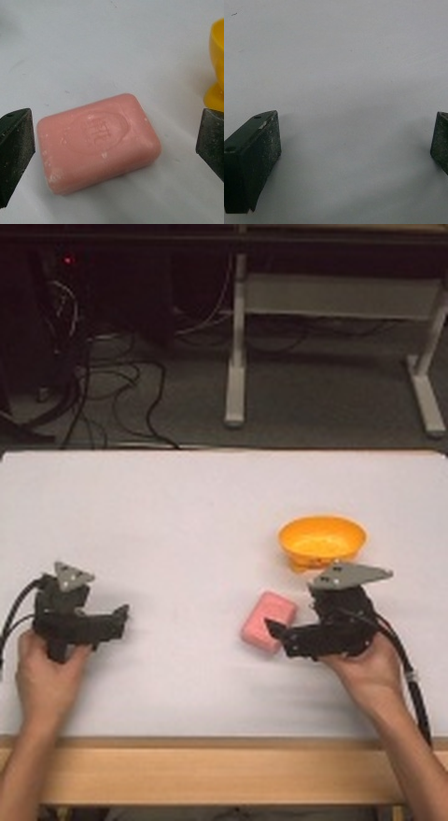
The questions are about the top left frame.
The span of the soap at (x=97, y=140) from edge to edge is 52 millimeters.
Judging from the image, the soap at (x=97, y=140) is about 74 millimeters long.
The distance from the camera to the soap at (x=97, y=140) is 132 millimeters.
